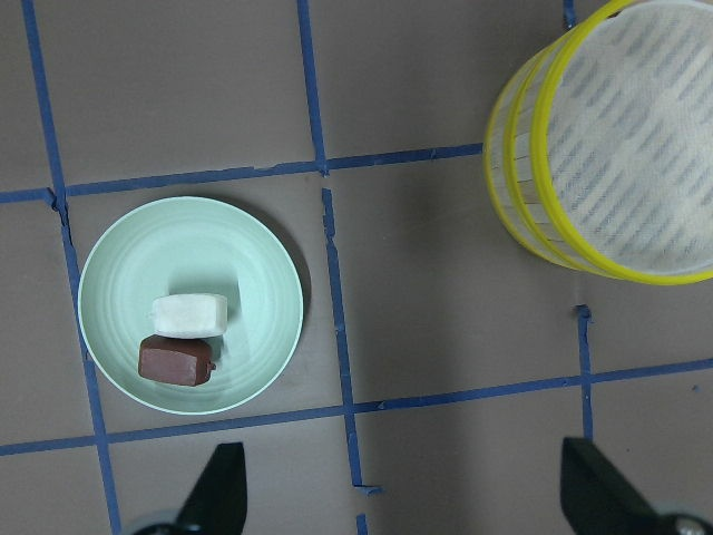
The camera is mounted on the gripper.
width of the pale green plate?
About 19.8 centimetres

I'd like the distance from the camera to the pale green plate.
About 48.0 centimetres

